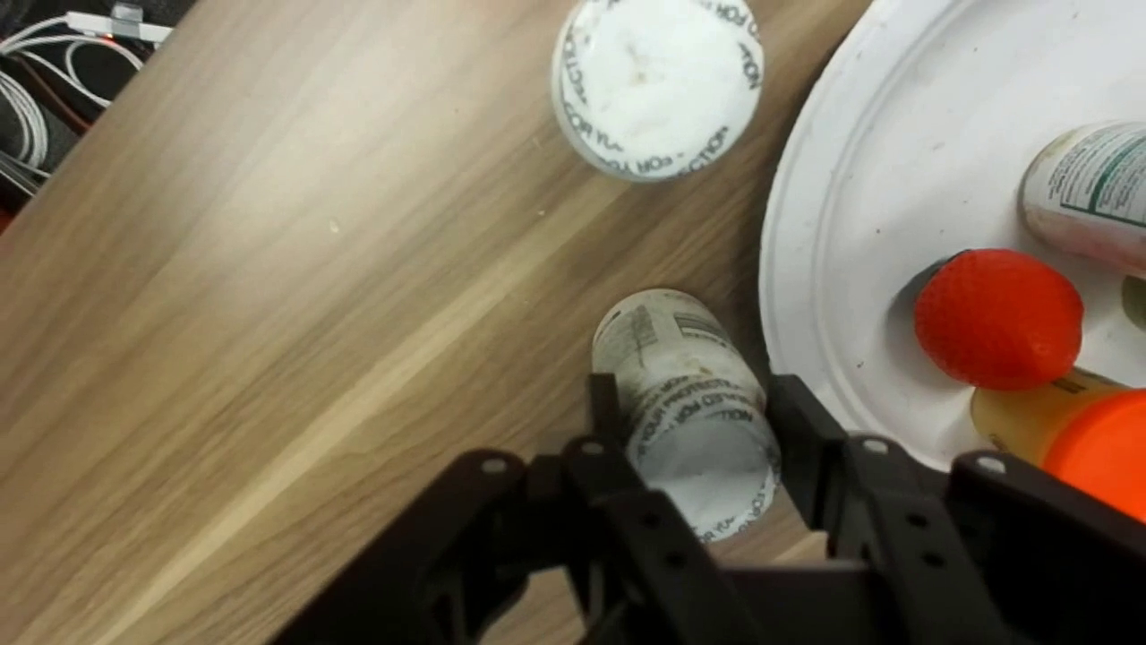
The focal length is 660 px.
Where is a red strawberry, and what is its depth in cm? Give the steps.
Location: (1000, 303)
Opposite edges: (998, 249), (998, 389)
Size in the image = 389 - 249 = 140 px
Actual size ≈ 4.2 cm
Distance = focal length × actual size / size in the image = 660 × 4.2 / 140 = 19.8 cm
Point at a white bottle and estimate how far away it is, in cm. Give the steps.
Location: (1084, 184)
Opposite edges: (1083, 126), (1083, 254)
Size in the image = 254 - 126 = 128 px
Actual size ≈ 4.0 cm
Distance = focal length × actual size / size in the image = 660 × 4.0 / 128 = 20.6 cm
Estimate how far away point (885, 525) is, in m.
0.096
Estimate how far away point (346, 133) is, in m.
0.211
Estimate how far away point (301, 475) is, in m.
0.254
